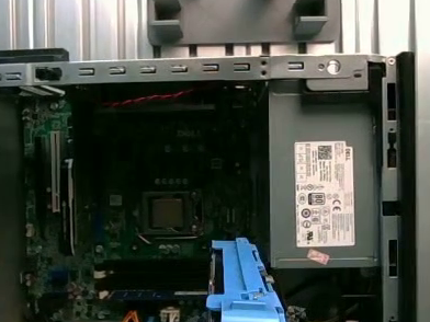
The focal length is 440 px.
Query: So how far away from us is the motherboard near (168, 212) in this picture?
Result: 45.9 cm.
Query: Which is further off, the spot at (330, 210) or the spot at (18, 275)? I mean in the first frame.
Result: The spot at (18, 275).
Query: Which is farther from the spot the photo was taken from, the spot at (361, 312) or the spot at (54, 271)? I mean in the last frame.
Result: The spot at (54, 271).
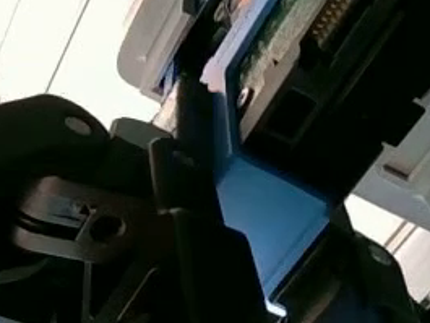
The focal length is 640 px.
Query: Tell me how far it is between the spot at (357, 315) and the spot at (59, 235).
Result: 5.1 cm.
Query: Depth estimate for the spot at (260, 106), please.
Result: 11.5 cm.
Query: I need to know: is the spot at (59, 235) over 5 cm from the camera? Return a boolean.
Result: True
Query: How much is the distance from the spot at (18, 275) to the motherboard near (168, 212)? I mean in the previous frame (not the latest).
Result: 17.0 cm.
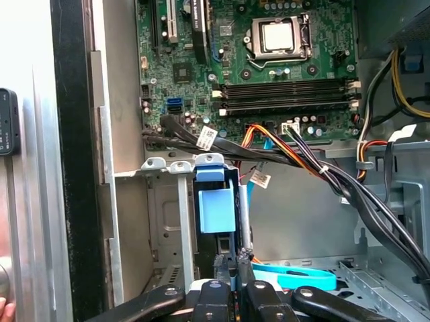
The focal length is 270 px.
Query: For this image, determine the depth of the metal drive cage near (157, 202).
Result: 31.6 cm.
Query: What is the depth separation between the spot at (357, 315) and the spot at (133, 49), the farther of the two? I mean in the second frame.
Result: 14.9 cm.
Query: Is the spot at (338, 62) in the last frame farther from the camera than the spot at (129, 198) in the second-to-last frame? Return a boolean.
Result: True
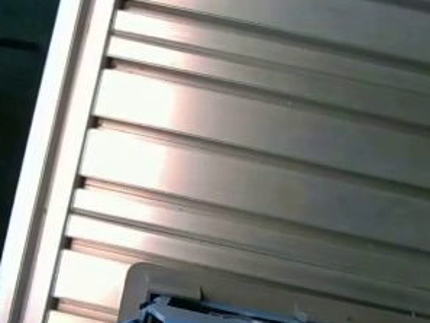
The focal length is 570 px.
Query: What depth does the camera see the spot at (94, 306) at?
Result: 35.2 cm.
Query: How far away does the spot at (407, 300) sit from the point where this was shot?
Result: 35.8 cm.
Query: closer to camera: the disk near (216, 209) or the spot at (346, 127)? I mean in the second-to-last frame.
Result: The disk near (216, 209).
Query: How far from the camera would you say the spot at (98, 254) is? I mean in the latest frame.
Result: 35.9 cm.
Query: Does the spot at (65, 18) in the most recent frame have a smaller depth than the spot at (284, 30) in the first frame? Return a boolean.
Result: True
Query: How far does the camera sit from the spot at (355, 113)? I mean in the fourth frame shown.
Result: 37.5 cm.
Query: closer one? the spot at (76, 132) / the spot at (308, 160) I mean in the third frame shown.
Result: The spot at (76, 132).
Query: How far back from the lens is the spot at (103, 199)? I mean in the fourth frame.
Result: 36.3 cm.
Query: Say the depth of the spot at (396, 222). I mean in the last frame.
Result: 36.5 cm.
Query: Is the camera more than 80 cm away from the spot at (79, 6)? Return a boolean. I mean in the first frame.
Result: False
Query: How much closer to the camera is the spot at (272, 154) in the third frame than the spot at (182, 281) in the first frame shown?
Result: 20.7 cm.
